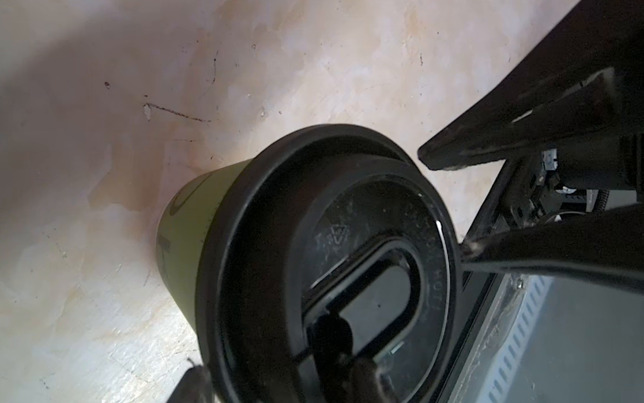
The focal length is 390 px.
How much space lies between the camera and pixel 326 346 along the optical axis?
97mm

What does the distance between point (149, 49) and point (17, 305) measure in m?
0.12

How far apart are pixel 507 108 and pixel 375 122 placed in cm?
15.1

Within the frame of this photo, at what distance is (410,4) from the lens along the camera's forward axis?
0.29 m

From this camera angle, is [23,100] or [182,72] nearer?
[23,100]

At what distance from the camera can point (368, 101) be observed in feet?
0.89

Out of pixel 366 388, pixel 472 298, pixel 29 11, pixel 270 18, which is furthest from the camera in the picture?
pixel 472 298

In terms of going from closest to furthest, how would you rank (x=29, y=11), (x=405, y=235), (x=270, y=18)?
(x=405, y=235), (x=29, y=11), (x=270, y=18)

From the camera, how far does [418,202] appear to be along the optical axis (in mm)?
117

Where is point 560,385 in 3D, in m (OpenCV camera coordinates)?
(0.240, 0.173, 0.446)

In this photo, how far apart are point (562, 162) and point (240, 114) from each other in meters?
0.33

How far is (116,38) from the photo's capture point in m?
0.17

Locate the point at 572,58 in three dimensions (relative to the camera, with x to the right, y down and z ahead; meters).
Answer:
(0.068, -0.038, 0.113)

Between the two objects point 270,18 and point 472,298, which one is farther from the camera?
point 472,298

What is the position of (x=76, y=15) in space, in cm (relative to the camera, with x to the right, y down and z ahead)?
(-11.1, -7.8, 15.7)

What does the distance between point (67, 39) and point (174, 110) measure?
0.180 ft

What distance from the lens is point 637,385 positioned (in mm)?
579

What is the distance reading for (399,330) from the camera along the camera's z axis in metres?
0.11

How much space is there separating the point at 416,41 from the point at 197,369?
0.28 meters

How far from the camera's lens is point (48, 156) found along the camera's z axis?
0.15 meters

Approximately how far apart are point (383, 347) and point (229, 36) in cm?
16.8

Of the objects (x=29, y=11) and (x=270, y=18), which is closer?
(x=29, y=11)

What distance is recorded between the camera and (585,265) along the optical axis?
10.7 cm
